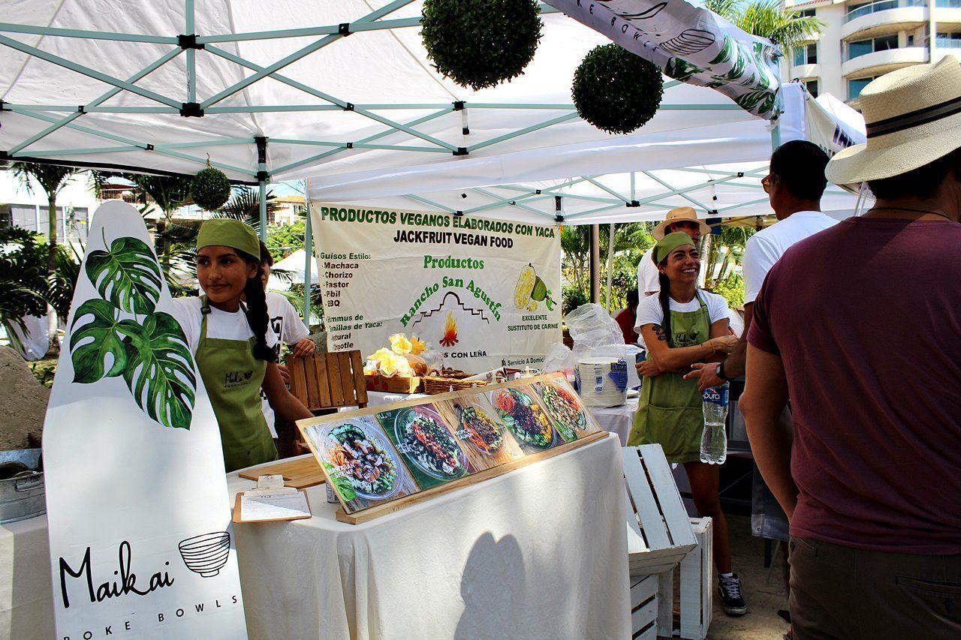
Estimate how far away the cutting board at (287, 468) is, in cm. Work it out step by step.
Edge pixels: (240, 477), (317, 460)
True size: about 26.4 cm
Apparent size = sqrt((317 - 240)^2 + (477 - 460)^2) = 79 px
Focal length: about 710 px
Depth = focal length * true size / apparent size = 710 * 26.4 / 79 = 237.3 cm
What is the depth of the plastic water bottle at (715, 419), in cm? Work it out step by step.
Edge pixels: (716, 386), (712, 464)
True size: about 37.9 cm
Apparent size = sqrt((716 - 712)^2 + (464 - 386)^2) = 78 px
Depth = focal length * true size / apparent size = 710 * 37.9 / 78 = 345.0 cm
